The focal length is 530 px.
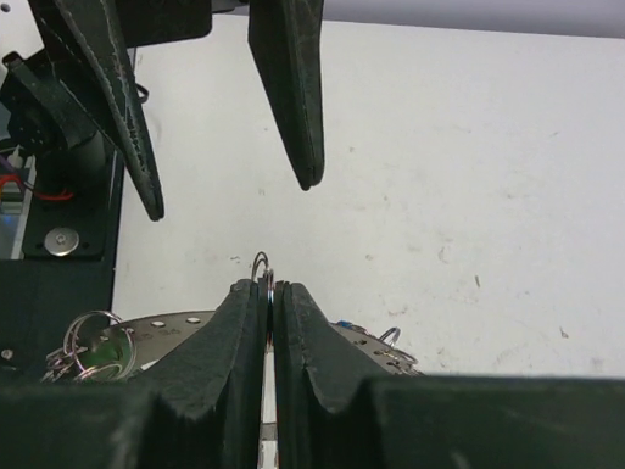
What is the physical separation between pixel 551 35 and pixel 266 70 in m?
0.743

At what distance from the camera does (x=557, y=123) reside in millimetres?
682

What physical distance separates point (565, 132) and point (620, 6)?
0.842 feet

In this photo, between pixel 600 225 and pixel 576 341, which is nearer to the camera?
pixel 576 341

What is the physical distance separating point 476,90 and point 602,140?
166 millimetres

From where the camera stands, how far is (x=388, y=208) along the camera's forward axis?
1.836ft

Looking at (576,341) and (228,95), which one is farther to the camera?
(228,95)

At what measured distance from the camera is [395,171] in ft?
1.933

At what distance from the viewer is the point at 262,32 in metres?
0.174

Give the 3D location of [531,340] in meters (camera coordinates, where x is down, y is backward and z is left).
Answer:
(0.099, -0.508, -0.205)

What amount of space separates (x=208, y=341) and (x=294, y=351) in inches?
0.64

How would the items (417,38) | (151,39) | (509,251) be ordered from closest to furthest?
(151,39) < (509,251) < (417,38)

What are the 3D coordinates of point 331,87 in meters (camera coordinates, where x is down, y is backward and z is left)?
(-0.179, -0.643, -0.023)

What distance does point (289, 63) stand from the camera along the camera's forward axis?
154 millimetres

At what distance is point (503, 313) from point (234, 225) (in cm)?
27.2

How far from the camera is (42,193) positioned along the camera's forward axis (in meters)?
0.476

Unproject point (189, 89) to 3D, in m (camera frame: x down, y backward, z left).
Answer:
(-0.167, -0.598, 0.142)

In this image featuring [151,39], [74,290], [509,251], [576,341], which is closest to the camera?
[151,39]

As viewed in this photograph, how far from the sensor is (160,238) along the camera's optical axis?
49.1 cm

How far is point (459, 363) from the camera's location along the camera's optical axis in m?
0.482

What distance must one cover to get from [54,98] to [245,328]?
1.162 feet

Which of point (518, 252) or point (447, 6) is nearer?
point (518, 252)

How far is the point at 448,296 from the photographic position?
0.517 meters
